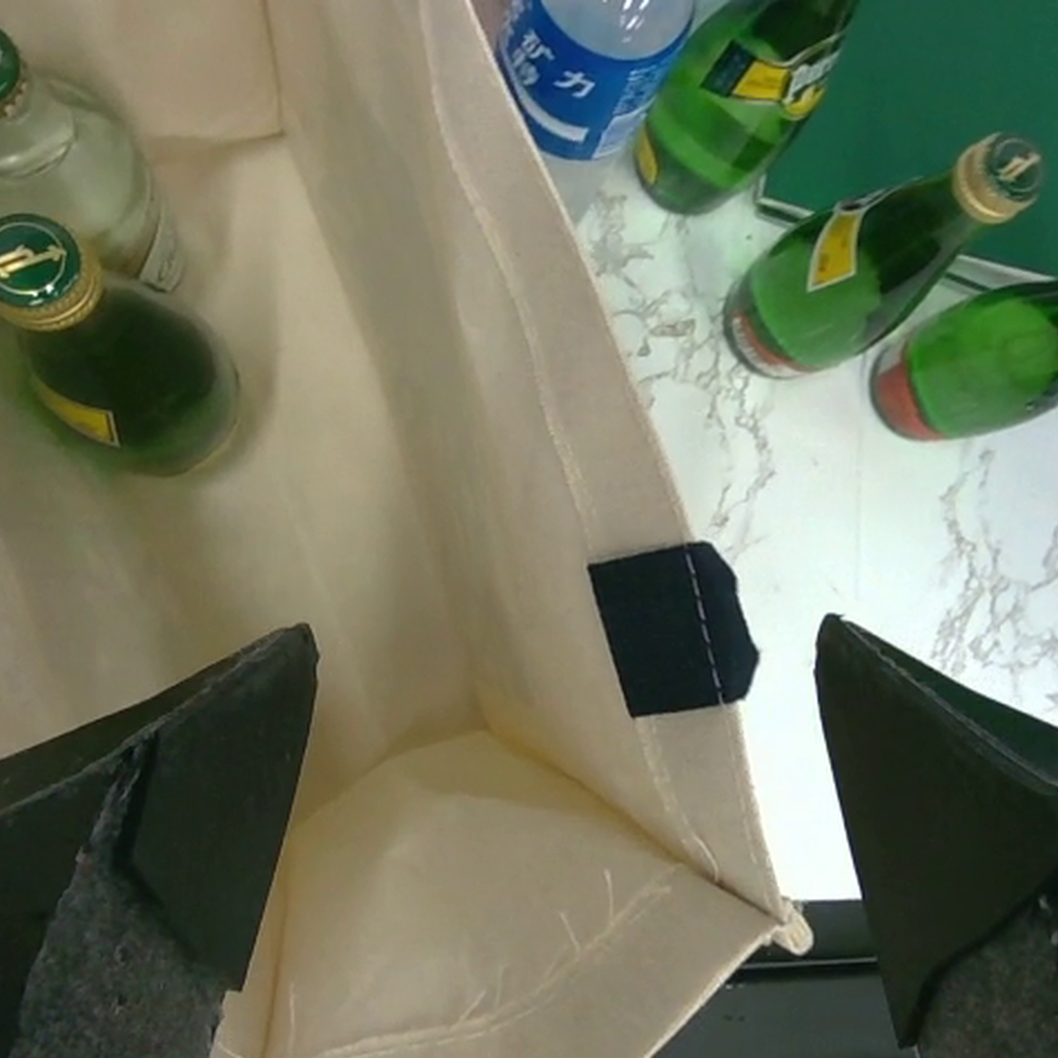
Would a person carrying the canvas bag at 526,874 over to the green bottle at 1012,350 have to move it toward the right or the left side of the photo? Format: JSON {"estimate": "right"}
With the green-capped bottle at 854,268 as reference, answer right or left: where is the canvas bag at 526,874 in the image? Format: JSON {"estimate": "left"}
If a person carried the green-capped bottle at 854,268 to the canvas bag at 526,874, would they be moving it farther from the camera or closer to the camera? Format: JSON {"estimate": "closer"}
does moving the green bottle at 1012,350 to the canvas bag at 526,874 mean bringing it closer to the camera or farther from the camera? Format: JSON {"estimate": "closer"}
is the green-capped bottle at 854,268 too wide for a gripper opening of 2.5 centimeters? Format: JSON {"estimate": true}
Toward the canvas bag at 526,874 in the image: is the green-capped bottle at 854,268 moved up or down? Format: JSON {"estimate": "down"}
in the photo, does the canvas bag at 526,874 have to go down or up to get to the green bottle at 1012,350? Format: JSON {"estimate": "up"}
